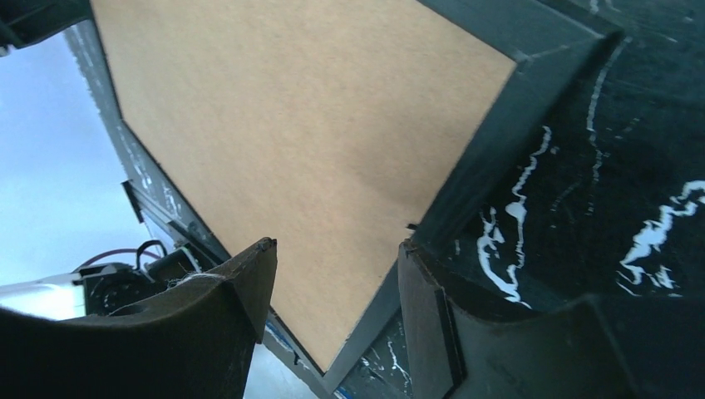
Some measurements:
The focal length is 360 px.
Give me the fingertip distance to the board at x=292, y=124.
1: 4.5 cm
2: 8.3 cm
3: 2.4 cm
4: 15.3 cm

2

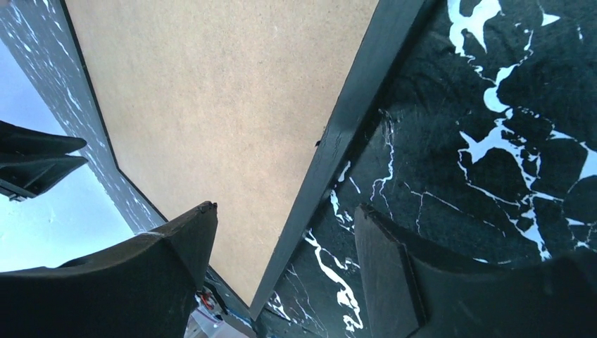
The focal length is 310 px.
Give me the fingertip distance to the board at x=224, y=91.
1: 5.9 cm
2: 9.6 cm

2

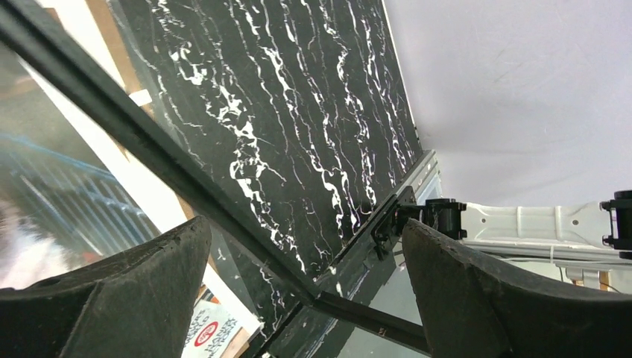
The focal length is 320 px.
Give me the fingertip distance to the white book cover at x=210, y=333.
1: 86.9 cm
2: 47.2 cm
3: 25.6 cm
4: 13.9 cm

3

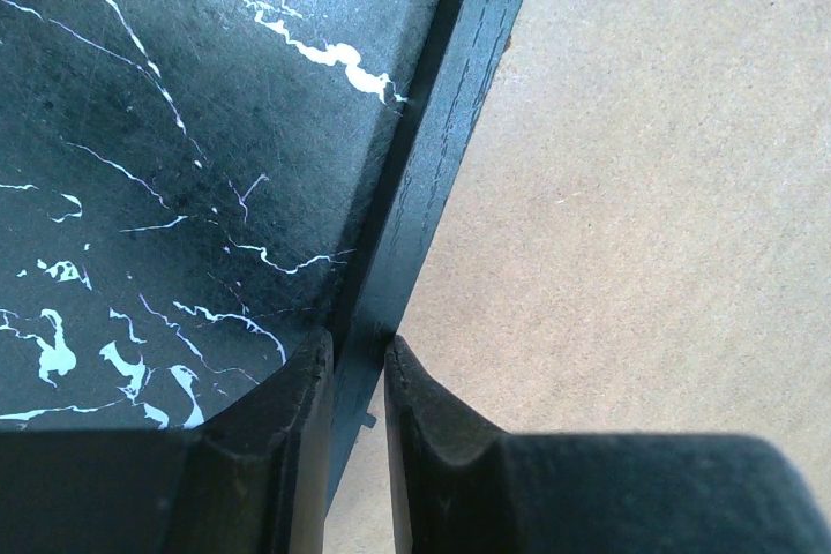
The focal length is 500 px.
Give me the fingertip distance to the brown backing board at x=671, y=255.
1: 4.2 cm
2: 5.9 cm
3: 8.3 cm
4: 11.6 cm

4

